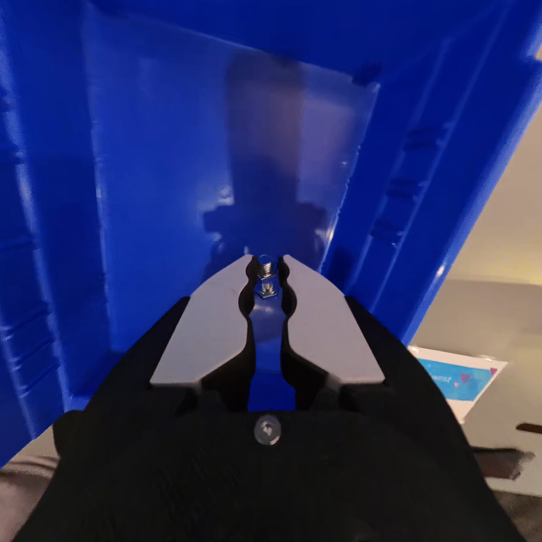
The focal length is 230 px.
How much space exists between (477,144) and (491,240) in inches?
6.44

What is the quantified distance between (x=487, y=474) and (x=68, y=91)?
2.367ft

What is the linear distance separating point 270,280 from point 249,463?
0.362 feet

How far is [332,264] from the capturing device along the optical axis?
18.3cm

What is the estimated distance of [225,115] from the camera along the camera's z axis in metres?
0.153

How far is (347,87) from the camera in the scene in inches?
5.83

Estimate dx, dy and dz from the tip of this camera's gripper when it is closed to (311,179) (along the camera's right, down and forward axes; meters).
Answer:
(0.032, -0.063, 0.025)

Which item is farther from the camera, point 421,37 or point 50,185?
point 50,185

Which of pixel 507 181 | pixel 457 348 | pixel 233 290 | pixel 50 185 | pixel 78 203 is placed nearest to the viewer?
pixel 233 290

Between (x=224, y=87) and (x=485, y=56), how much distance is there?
0.434 ft

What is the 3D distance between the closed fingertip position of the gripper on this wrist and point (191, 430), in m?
0.105

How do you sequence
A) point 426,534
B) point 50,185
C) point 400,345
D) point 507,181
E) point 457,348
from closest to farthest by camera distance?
point 426,534 < point 400,345 < point 50,185 < point 507,181 < point 457,348

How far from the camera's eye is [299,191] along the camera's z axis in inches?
6.85

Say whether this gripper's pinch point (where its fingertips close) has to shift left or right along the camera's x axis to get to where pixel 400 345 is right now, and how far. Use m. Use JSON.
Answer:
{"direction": "right", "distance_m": 0.044}

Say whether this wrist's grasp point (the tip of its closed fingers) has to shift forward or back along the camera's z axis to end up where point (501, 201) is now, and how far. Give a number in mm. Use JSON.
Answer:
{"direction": "forward", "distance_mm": 39}

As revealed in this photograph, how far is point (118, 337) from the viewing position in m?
0.221

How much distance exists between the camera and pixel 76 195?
0.495ft

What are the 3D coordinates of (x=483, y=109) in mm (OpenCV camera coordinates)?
(77, -59, 83)

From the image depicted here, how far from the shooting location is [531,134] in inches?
6.52

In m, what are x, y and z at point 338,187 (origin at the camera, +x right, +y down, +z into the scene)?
(0.051, -0.064, 0.173)

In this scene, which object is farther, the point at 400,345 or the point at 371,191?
the point at 371,191

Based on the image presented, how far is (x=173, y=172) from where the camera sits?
16.6 centimetres

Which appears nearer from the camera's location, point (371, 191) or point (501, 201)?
point (371, 191)

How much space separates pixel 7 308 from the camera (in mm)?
126

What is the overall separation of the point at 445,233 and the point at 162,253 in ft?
0.618

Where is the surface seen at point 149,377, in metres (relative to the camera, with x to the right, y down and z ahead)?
(-0.035, 0.030, 0.065)

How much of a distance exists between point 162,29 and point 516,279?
1.115ft
